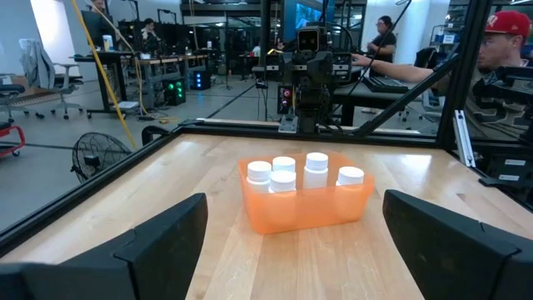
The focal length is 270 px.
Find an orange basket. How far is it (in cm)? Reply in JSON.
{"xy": [315, 207], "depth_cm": 36.7}
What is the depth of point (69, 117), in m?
3.92
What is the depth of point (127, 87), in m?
4.01
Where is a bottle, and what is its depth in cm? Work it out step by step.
Position in the image: (315, 170)
Opposite edges: (304, 170), (327, 171)
Size in pixels = sqrt((327 - 304)**2 + (171 - 170)**2) = 23 px
Real size ~ 3.8 cm
Distance from the camera = focal length * real size / size in pixels = 270 * 3.8 / 23 = 44.6 cm
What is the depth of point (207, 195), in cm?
46.0
